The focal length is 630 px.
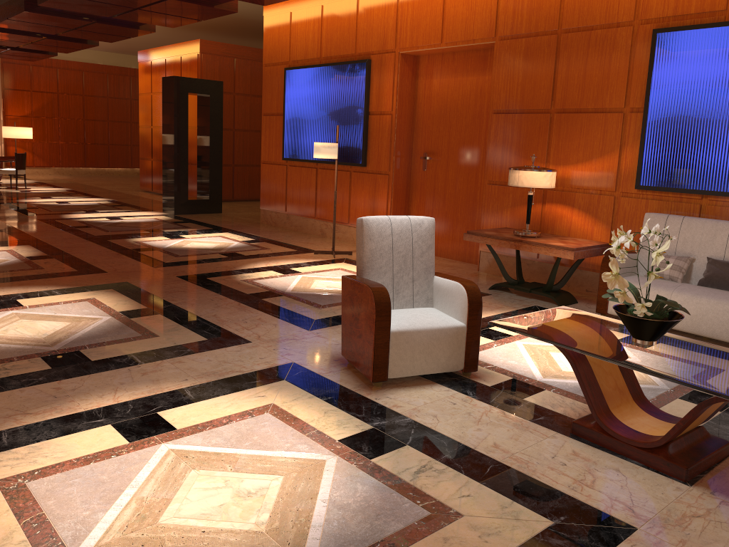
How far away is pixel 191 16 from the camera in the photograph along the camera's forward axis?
32.1 feet

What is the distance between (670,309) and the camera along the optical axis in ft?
10.1

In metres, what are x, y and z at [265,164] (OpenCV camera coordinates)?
(-1.69, -1.42, 10.74)

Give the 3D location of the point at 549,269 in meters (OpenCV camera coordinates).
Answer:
(2.00, 0.23, 6.83)

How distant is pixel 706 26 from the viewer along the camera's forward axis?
5.40 m

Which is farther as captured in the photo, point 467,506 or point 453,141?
point 453,141

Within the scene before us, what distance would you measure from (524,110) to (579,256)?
202cm

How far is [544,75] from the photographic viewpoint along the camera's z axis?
262 inches

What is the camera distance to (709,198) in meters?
5.53

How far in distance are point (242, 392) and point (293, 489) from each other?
1071 millimetres

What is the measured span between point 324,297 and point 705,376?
12.0 ft

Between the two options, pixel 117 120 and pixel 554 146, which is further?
pixel 117 120

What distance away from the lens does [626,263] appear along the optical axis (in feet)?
18.4

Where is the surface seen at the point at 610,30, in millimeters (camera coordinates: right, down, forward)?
(2373, -2095, 6085)

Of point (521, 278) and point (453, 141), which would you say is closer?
point (521, 278)

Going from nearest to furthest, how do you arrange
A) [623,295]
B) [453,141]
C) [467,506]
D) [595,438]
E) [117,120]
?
[467,506]
[623,295]
[595,438]
[453,141]
[117,120]

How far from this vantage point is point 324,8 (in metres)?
9.27

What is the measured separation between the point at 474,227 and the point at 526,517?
5.68m

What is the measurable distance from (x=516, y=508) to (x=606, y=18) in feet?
16.8

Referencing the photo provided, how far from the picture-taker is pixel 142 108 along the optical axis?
52.2 feet

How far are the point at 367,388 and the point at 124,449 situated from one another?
141cm

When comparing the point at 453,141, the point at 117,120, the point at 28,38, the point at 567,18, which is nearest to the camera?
the point at 567,18

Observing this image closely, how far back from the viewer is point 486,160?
24.0 ft
